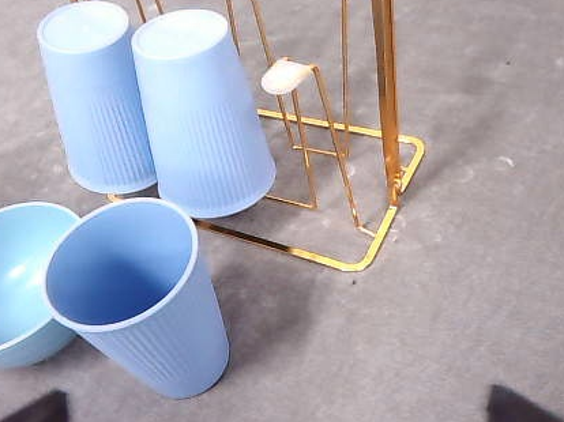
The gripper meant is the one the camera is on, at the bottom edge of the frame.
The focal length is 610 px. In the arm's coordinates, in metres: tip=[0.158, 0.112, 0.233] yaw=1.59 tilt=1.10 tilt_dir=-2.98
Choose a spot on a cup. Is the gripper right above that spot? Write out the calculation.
Cup: pixel (82, 34)
Where the gripper would land: below the picture
Gap right in the picture ≈ -0.137 m
Gap up in the picture ≈ 0.292 m
Picture right, in the arm's axes = (cos(yaw), sin(yaw)) = (cos(1.59), sin(1.59)) = (-0.019, 1.000)
Picture up, in the arm's axes = (-sin(yaw), cos(yaw)) = (-1.000, -0.019)
Move = gap right × picture right + gap up × picture up = -0.137 × (-0.019, 1.000) + 0.292 × (-1.000, -0.019) = (-0.289, -0.143) m
Target = tip + move = (0.158, 0.112) + (-0.289, -0.143) = (-0.131, -0.031) m
Distance to move = √((-0.289)² + (-0.143)²) = 0.322 m
Lined up (within 0.02 m)? 0.322 ≥ 0.02, so no
